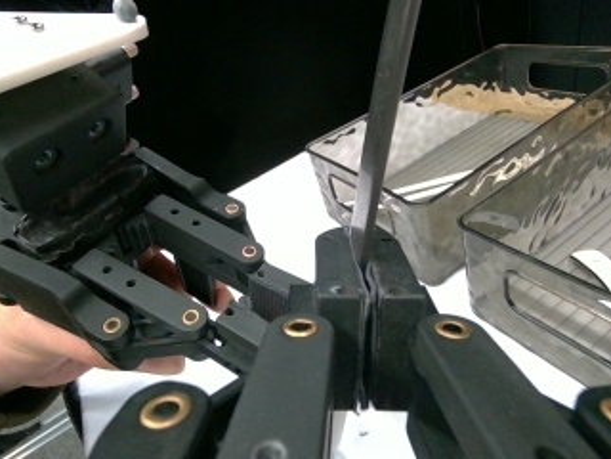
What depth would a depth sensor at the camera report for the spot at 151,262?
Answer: about 18 centimetres
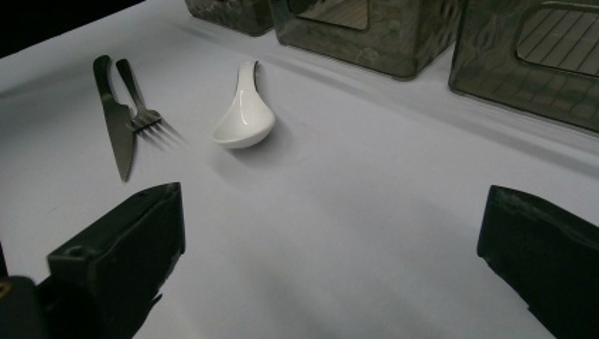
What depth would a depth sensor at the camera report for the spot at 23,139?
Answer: about 27 centimetres
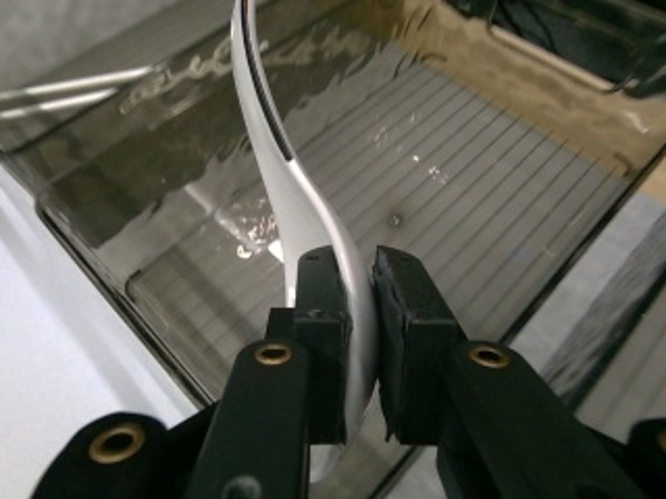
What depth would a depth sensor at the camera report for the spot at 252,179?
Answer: about 25 centimetres
